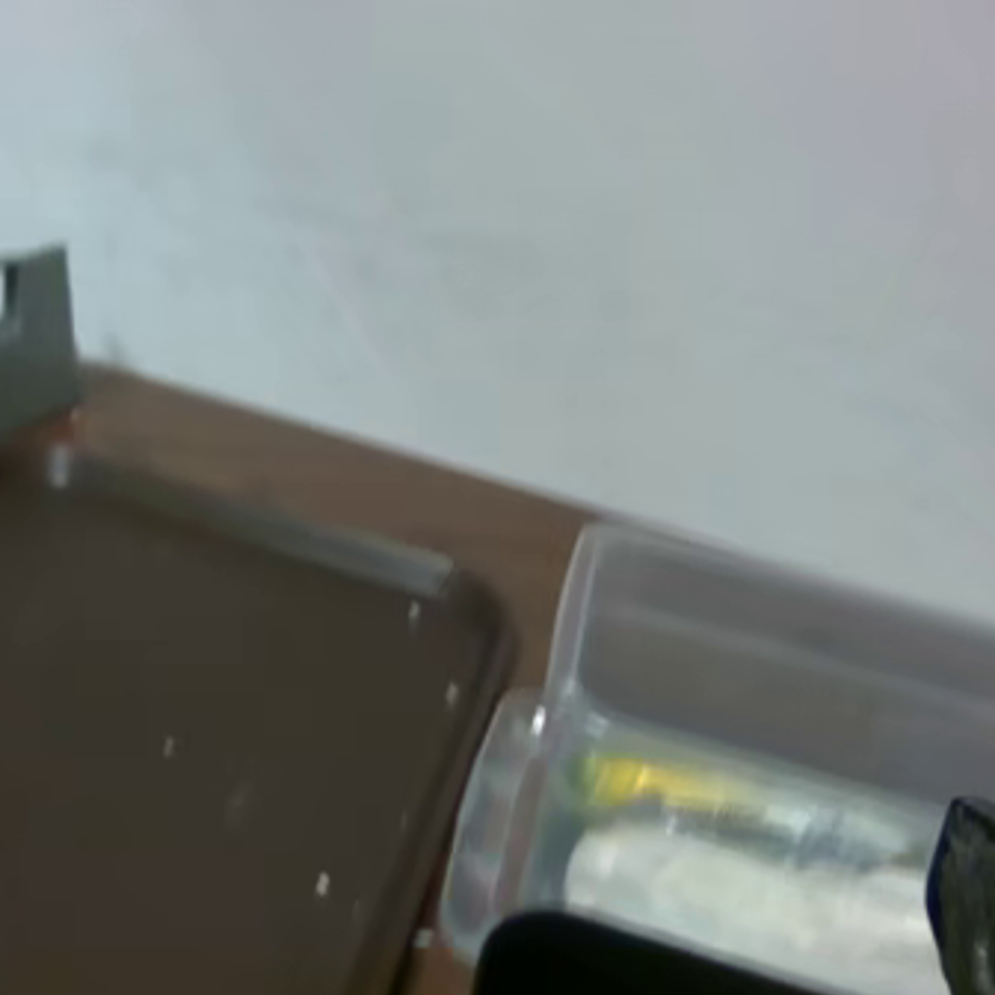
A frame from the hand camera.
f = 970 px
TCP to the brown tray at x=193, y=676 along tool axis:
26.3 centimetres
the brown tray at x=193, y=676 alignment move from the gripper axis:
left: 10.5 centimetres / down: 14.9 centimetres
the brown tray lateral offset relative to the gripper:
left: 10.5 centimetres
